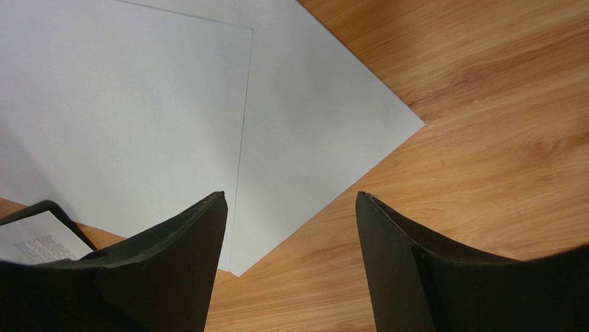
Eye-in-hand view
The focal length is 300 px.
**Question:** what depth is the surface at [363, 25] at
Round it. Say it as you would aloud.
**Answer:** Six inches

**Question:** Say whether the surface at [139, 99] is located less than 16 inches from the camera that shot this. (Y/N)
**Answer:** Y

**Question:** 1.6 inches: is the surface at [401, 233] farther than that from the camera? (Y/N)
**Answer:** Y

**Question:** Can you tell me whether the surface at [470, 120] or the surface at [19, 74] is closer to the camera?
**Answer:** The surface at [470, 120]

